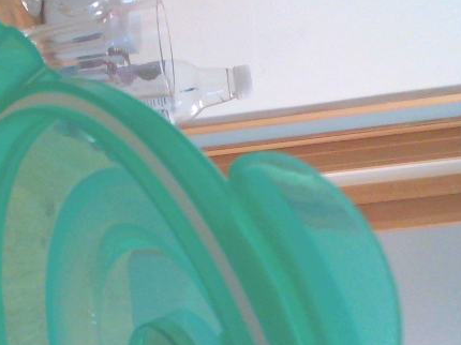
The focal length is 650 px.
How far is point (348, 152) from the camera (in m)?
1.96
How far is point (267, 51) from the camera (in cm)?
98.2
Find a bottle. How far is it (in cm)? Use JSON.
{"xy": [201, 88], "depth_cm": 66.7}
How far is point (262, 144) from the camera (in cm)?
182.1
